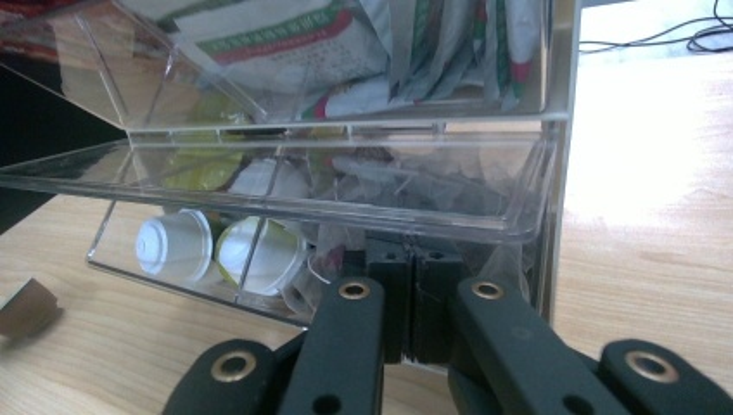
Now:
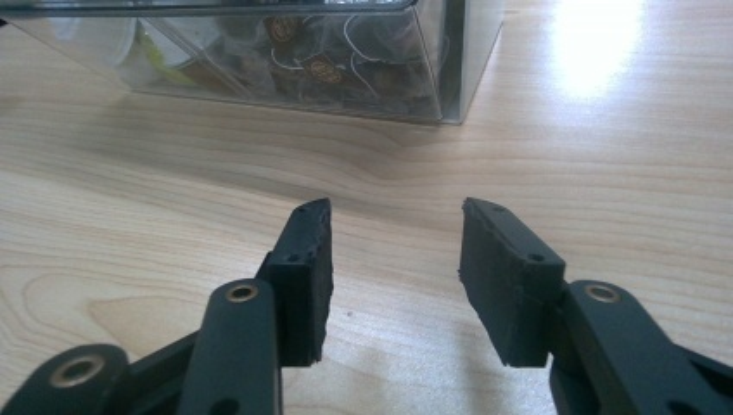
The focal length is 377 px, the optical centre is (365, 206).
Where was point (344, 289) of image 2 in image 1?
out of view
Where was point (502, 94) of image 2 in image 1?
[581, 324]
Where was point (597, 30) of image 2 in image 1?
[665, 229]
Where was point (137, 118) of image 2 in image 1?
[209, 327]
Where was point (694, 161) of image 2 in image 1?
out of view
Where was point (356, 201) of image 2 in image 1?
out of view
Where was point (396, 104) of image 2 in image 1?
hidden
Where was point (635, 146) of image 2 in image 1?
out of view
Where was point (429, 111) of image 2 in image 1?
hidden
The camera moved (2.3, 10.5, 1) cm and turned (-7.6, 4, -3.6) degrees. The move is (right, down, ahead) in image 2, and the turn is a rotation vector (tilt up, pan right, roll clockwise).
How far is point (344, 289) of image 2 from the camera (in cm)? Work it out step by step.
Same point in image 1: out of view, so can't triangulate
Estimated depth ≈ 14.4 cm
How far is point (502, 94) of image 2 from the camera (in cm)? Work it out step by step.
Same point in image 1: (581, 324)
Lens distortion: small
With the camera's turn undone = (581, 324) rotated by (7.6, -4, 3.6) degrees = (535, 279)
Disparity in y = 279 - 94 = 185 px
Pixels from centre = 279 - 206 = 73 px
Depth = (focal length * move down - pixels from centre * move ahead) / disparity = (377 * 10.5 - 73 * 1) / 185 = (3958.5 - 73) / 185 = 3885.5 / 185 = 21.0 cm
